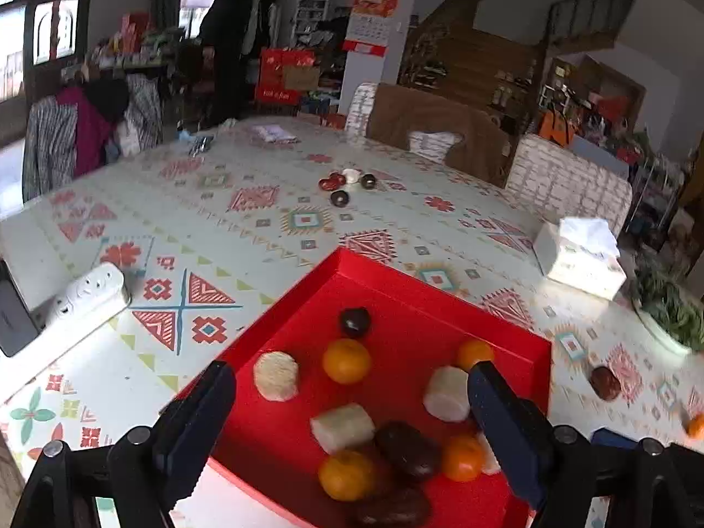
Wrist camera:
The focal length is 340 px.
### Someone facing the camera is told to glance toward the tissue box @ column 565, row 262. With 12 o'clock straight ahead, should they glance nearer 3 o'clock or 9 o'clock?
9 o'clock

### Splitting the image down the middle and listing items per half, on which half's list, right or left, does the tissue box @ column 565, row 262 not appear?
left

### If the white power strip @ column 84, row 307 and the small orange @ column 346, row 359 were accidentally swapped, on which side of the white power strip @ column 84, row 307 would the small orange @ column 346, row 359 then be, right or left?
left

